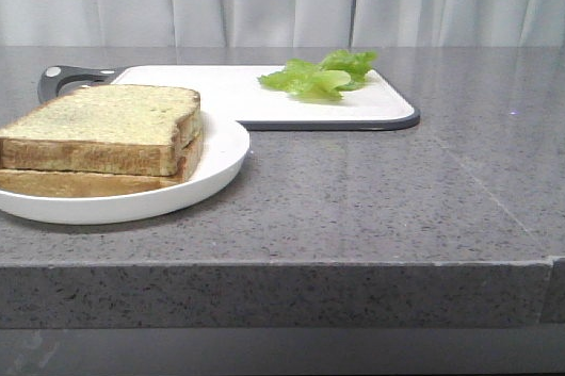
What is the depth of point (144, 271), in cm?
25.9
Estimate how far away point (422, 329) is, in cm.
30.0
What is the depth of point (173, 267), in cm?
25.9
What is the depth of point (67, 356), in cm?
30.3
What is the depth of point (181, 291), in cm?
26.4
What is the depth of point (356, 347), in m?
0.304
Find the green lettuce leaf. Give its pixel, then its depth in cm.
(341, 70), 55.1 cm
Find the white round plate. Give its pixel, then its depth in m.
(225, 146), 0.398 m
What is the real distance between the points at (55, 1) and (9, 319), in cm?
70.5
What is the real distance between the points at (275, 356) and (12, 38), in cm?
76.7
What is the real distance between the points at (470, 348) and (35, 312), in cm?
24.3
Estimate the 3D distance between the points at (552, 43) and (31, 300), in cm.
88.1
